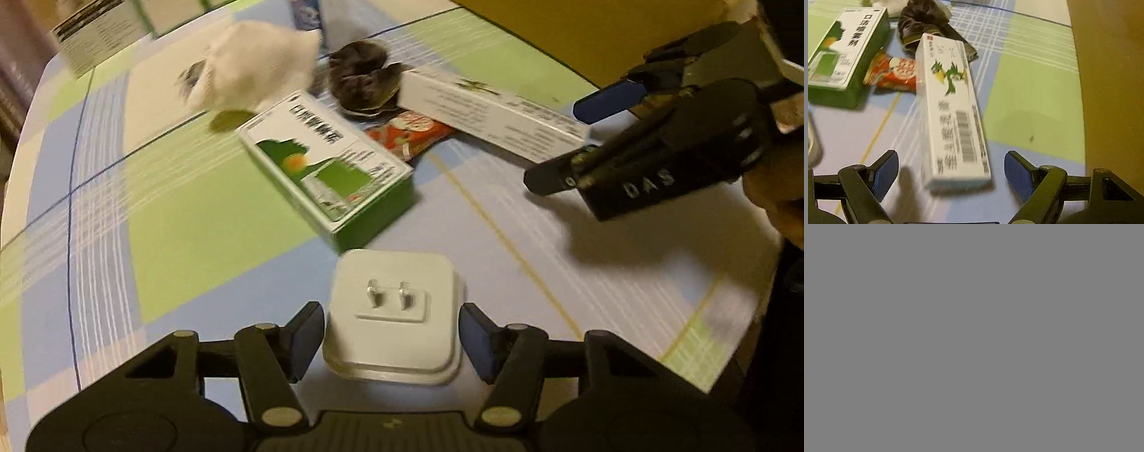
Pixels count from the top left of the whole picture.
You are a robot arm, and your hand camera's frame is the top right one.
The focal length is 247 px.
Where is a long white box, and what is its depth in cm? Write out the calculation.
Position in the image: (952, 105)
Edges: (923, 113), (978, 108)
Span in the image = sqrt((978 - 923)^2 + (113 - 108)^2) = 55 px
Physical span ≈ 4.0 cm
Distance from the camera = focal length * physical span / span in the image = 247 * 4.0 / 55 = 18.0 cm
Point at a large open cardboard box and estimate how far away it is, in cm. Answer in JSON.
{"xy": [1132, 33], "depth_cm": 12.1}
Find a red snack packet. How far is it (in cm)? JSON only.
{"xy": [894, 73], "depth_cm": 20.9}
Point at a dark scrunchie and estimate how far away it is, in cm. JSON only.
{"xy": [922, 17], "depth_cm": 23.2}
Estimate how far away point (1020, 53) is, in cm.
24.7
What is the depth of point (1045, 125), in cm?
19.8
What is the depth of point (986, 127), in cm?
19.8
